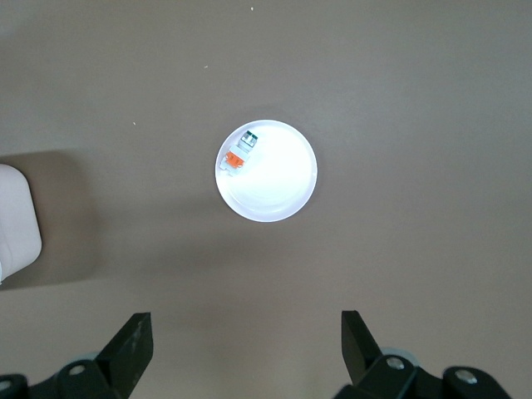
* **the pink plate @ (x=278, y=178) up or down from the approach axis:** up
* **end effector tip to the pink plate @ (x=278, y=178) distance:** 44 centimetres
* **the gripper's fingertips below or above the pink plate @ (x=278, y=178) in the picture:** below
